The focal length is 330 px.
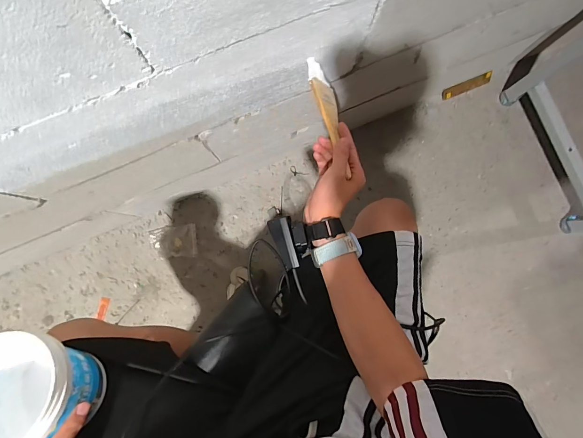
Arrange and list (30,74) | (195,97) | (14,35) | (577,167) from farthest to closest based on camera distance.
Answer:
(577,167) → (195,97) → (30,74) → (14,35)

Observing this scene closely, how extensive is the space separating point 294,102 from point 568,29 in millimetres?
853

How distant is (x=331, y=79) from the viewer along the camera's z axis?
0.588m

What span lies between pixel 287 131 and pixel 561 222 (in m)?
0.962

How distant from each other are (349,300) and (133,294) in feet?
2.400

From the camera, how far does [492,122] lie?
1029 mm

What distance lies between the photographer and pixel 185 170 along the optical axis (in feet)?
2.415

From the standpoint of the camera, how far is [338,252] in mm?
418

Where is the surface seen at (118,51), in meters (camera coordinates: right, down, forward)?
(-0.172, -0.167, 0.334)

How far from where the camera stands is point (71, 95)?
0.362m

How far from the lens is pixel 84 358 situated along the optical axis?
427 mm

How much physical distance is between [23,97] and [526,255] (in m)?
1.254

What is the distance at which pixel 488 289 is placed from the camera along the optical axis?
1009mm

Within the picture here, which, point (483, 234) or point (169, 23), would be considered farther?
point (483, 234)

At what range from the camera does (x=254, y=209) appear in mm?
968

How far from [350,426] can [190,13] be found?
49.1cm

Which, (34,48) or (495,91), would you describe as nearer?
(34,48)

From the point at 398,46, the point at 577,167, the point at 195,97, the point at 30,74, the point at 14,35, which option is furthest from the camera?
the point at 577,167

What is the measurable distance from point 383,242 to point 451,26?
17.44 inches

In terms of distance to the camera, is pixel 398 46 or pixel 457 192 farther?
pixel 457 192

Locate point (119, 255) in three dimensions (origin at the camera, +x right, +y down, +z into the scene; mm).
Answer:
(-475, 102, 929)

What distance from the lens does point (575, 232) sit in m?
1.061

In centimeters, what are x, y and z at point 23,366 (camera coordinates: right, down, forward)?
(-34.2, 18.8, 43.2)
